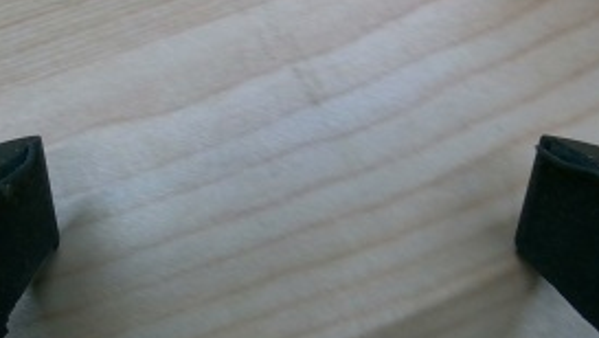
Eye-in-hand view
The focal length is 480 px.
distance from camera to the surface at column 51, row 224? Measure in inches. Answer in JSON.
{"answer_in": 3.1}
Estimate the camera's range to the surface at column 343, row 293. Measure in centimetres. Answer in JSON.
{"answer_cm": 9.0}
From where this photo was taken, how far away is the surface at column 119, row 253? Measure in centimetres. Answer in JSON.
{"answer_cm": 8.7}
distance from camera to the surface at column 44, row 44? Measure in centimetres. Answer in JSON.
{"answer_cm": 10.3}
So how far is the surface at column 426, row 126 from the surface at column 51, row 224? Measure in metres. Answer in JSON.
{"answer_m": 0.078}
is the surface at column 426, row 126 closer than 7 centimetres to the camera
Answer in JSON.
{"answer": false}
